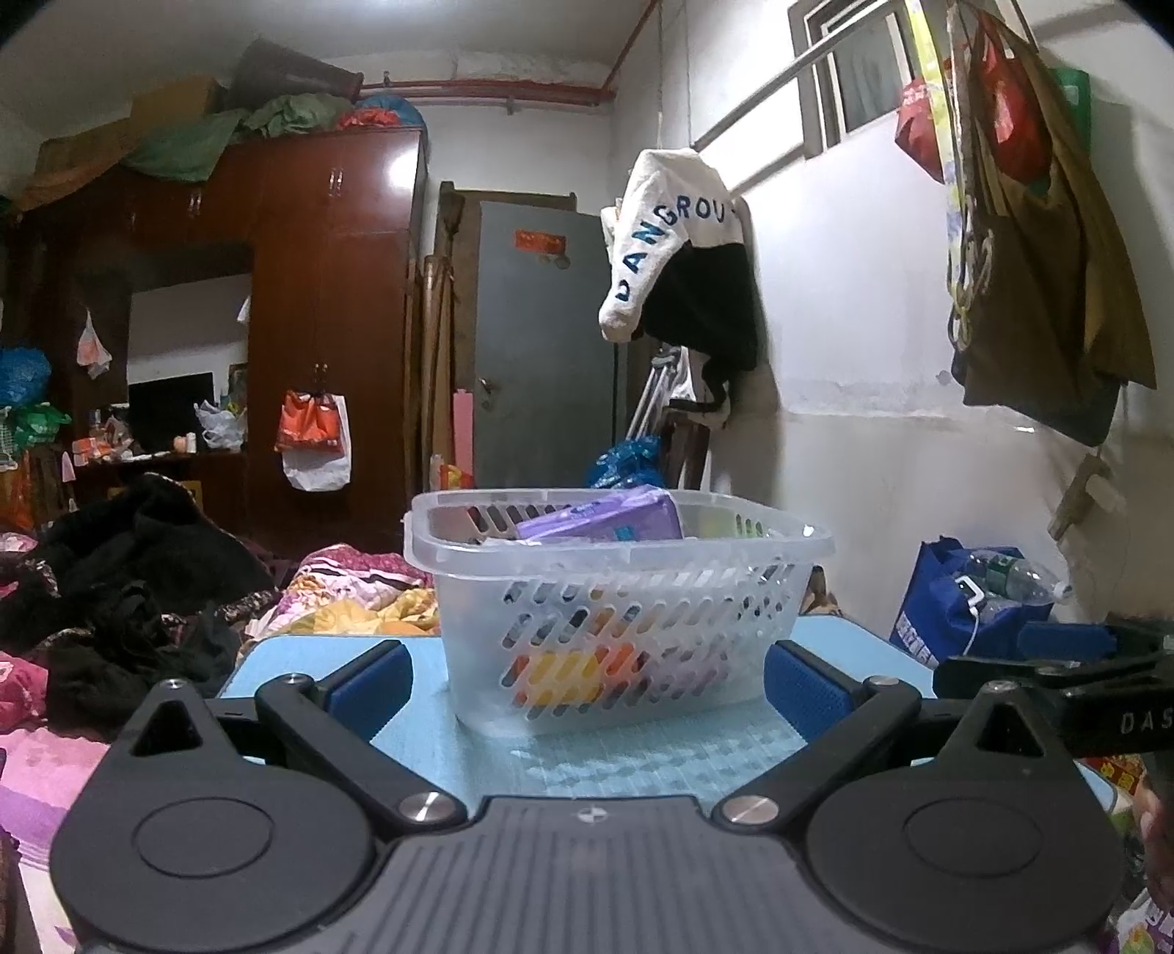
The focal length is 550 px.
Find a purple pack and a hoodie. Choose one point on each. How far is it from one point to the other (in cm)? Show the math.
Purple pack: pixel (602, 516), depth: about 40.5 cm
Hoodie: pixel (675, 248), depth: about 125.3 cm
Offset in the image plane: about 72.3 cm
Depth offset = 125.3 - 40.5 = 84.8 cm
Total distance = sqrt(offset in the image plane^2 + depth offset^2) = sqrt(72.3^2 + 84.8^2) = 111.4 cm
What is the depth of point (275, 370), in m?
2.16
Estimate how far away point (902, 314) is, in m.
0.91
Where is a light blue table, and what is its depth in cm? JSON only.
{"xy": [632, 757], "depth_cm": 31.2}
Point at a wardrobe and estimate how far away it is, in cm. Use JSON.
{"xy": [309, 315], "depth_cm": 213.8}
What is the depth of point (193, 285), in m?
2.29
